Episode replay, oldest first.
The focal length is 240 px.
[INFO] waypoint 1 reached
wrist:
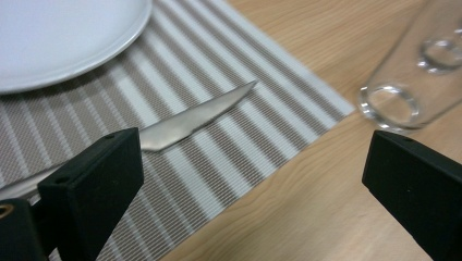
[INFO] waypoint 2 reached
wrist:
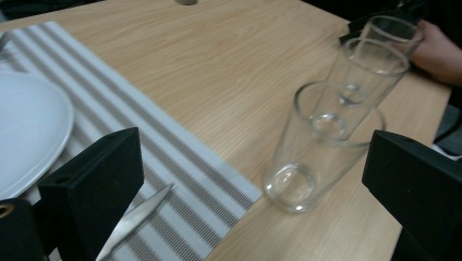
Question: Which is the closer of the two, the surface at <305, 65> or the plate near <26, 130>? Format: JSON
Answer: {"result": "plate near <26, 130>"}

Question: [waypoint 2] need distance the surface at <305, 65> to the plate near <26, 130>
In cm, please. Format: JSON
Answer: {"result_cm": 38.9}

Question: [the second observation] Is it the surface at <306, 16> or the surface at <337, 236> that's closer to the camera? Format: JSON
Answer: {"result": "surface at <337, 236>"}

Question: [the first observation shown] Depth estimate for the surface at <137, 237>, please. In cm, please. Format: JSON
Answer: {"result_cm": 13.5}

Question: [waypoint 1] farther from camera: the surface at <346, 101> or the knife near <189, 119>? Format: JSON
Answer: {"result": "surface at <346, 101>"}

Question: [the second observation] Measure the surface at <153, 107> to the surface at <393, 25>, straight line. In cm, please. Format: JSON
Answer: {"result_cm": 30.8}

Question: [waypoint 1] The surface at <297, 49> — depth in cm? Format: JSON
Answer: {"result_cm": 23.7}

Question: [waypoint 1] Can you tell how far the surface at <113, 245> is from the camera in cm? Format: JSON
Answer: {"result_cm": 13.1}

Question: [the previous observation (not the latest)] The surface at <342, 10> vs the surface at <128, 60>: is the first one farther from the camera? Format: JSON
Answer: {"result": true}

